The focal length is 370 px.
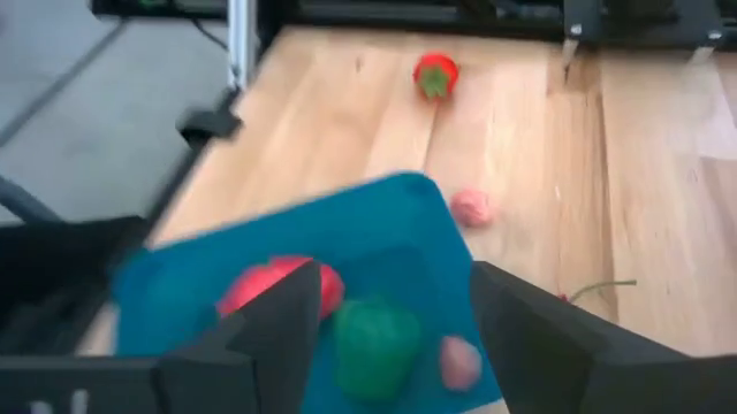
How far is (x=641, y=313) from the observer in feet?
0.736

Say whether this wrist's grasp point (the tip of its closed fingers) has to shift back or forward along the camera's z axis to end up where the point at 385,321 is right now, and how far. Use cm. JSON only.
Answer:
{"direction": "forward", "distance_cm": 8.7}

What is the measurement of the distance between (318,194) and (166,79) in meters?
1.872

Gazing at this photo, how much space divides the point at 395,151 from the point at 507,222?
0.353 feet

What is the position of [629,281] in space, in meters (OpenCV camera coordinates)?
(0.167, 0.046, 0.235)

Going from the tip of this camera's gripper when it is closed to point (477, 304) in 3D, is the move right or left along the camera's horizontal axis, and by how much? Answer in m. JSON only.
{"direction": "right", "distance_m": 0.019}

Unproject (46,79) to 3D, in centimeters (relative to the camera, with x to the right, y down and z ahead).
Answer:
(-168.4, -68.2, 193.8)

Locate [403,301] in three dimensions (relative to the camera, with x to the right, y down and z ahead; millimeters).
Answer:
(24, 61, 244)

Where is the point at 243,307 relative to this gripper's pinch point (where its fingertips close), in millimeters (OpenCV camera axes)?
(-35, 1, -35)

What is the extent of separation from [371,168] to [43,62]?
261.2 cm

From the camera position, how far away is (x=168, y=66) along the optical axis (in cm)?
186.2

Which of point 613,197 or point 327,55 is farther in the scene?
point 327,55

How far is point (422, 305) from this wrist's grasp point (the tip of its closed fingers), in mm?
142

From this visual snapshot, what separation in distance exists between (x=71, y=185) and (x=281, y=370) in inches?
73.20

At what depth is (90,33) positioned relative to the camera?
7.064ft

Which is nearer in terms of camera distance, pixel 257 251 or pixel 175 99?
pixel 257 251

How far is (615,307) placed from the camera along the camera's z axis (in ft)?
0.748

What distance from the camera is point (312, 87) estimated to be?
0.372 metres

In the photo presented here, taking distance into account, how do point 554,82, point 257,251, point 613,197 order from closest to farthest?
point 257,251, point 613,197, point 554,82

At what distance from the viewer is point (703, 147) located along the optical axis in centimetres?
28.2

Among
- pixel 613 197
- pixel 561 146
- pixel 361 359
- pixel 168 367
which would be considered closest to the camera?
pixel 168 367

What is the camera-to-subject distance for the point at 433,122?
12.91 inches

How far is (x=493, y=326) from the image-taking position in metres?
0.090

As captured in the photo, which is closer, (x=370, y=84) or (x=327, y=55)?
(x=370, y=84)

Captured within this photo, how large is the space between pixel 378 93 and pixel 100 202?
1496 millimetres

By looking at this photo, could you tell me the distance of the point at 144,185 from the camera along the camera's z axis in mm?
1445

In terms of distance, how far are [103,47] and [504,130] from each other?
8.172 feet
